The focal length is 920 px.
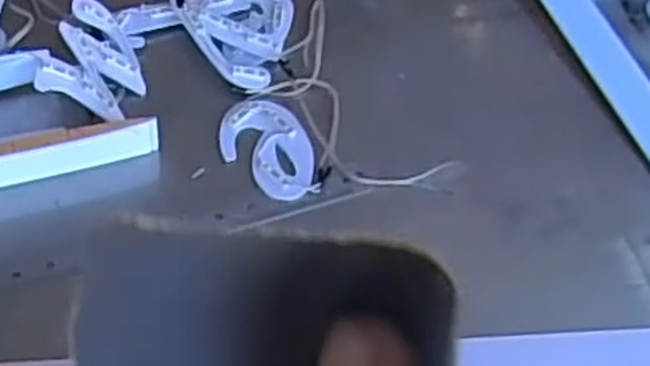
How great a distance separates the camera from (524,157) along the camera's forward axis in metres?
0.753

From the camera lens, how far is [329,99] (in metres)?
0.748

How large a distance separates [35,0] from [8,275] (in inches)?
10.99

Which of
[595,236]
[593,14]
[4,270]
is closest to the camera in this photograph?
[4,270]

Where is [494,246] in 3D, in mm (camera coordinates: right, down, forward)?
(125, 47, 727)

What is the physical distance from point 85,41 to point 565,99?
389 millimetres

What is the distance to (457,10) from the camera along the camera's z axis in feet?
2.709

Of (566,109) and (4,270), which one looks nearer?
(4,270)

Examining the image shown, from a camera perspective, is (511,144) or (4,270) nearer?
(4,270)

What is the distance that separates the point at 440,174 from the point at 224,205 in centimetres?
16.9

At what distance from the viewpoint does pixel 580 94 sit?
0.783 metres

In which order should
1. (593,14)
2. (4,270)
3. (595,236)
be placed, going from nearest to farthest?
(4,270)
(595,236)
(593,14)

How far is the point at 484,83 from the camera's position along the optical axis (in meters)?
0.784

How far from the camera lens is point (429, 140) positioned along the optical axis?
2.451 feet

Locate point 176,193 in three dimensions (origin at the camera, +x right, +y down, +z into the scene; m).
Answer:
(-0.113, 0.008, 0.697)

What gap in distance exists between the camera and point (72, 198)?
67.4cm

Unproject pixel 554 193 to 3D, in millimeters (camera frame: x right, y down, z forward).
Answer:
(173, 7, 745)

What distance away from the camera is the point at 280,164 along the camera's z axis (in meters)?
0.708

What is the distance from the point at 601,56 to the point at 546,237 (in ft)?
0.561

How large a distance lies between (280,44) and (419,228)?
0.626ft

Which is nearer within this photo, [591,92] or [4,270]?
[4,270]

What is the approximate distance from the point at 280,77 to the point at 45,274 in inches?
9.81

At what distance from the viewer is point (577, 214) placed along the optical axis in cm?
74.0
